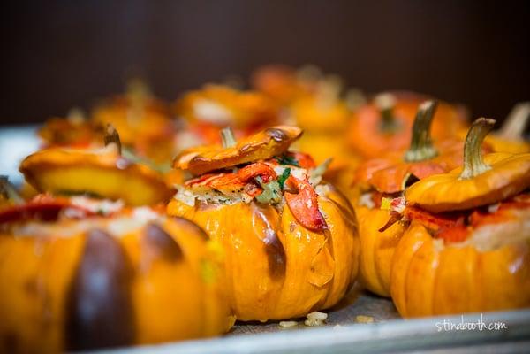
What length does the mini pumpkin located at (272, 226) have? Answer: 89 mm
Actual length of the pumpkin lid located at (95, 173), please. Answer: 64 mm
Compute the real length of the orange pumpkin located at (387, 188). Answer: 95 mm
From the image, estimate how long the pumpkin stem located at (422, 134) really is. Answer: 31 mm
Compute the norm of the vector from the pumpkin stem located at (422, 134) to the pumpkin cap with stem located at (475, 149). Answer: 70 mm
